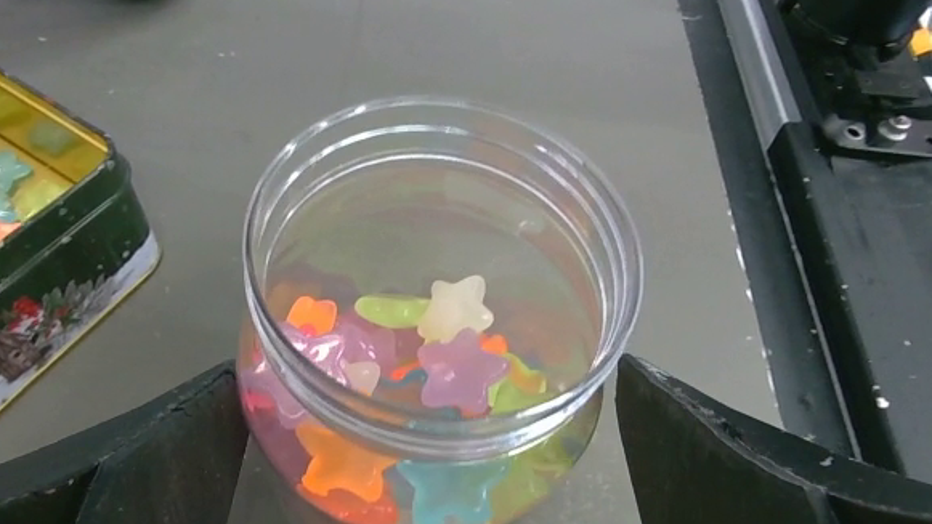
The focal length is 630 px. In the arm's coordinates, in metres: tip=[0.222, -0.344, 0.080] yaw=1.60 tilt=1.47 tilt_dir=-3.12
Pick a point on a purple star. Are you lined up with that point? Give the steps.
Purple star: at (462, 372)
Spot straight below the gripper: (430, 374)
Offset right in the image ≈ 0.007 m
Offset up in the image ≈ -0.003 m
Image right, in the arm's axes = (cos(yaw), sin(yaw)) = (cos(1.60), sin(1.60)) = (-0.029, 1.000)
Image up, in the arm's axes = (-sin(yaw), cos(yaw)) = (-1.000, -0.029)
Move = offset right · image right + offset up · image up = 0.007 · (-0.029, 1.000) + (-0.003) · (-1.000, -0.029) = (0.003, 0.007) m
New position = tip + move = (0.222, -0.344) + (0.003, 0.007) = (0.225, -0.337) m
Length of the move = √(0.003² + 0.007²) = 0.008 m
Lined up (within 0.02 m)? 0.008 < 0.02, so yes
